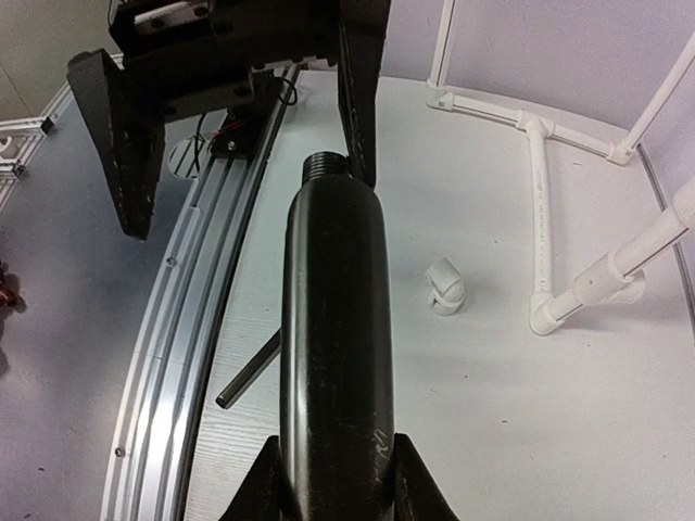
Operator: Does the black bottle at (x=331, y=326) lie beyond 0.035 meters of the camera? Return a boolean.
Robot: true
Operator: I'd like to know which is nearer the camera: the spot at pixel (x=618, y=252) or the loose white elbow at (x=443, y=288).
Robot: the spot at pixel (x=618, y=252)
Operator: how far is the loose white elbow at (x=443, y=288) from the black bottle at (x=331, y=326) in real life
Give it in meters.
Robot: about 0.322 meters
